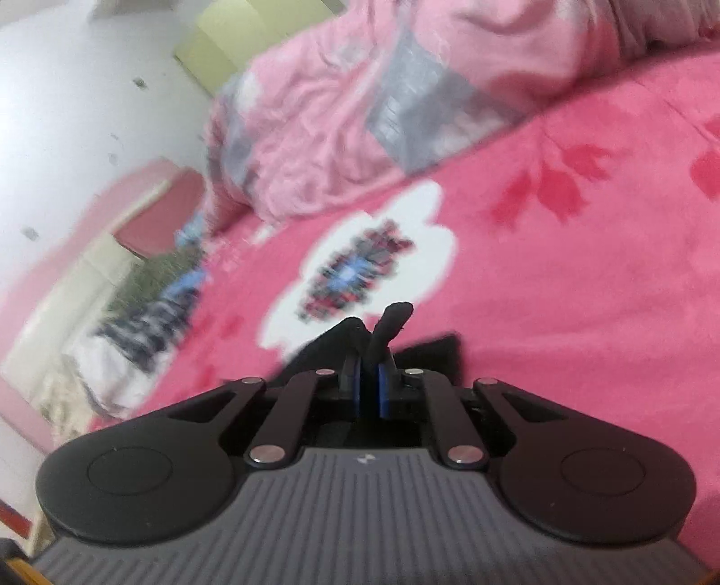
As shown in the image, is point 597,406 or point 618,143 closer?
point 597,406

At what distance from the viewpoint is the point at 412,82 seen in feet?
1.096

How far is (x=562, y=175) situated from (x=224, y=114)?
0.905m

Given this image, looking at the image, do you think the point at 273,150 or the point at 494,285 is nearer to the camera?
the point at 494,285

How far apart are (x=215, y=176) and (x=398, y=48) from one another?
0.848 meters

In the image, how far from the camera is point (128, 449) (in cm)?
4.9

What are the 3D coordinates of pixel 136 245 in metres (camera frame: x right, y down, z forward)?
(-1.011, -0.137, 1.205)

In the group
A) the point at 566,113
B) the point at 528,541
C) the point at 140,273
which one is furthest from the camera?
the point at 140,273

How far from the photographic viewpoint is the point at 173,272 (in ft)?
3.450

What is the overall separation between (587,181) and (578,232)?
0.167ft

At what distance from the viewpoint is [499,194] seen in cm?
24.8

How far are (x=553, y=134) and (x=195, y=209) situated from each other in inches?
62.31

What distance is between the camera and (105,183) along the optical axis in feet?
4.223

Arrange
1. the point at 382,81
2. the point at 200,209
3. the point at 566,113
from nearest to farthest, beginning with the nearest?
the point at 566,113 < the point at 382,81 < the point at 200,209

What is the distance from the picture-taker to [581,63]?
0.254 m

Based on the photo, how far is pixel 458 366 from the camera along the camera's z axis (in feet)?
0.534

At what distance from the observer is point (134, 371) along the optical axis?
57.5 cm

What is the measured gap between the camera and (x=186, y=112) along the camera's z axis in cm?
184.9

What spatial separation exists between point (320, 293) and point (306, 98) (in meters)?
0.514

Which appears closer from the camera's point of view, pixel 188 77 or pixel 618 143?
pixel 618 143

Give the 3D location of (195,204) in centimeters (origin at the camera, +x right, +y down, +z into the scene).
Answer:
(-85.3, -36.0, 147.8)

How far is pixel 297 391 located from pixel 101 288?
147.4cm

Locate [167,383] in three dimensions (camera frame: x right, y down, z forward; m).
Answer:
(-0.372, 0.198, 0.520)
